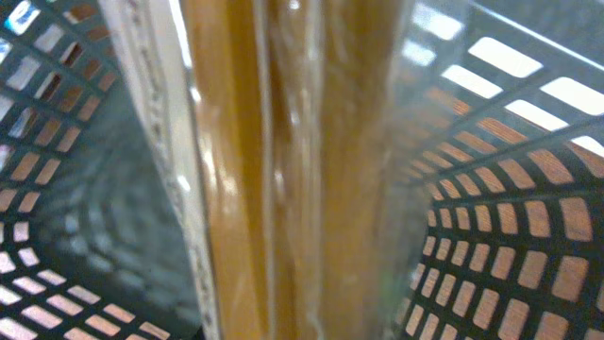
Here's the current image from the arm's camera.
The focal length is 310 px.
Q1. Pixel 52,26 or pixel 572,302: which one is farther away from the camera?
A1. Pixel 52,26

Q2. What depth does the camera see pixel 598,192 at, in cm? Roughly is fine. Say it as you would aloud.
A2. Sixteen centimetres

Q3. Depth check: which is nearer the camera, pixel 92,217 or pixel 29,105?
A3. Pixel 29,105

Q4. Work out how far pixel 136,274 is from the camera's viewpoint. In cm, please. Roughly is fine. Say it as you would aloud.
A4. Thirty centimetres

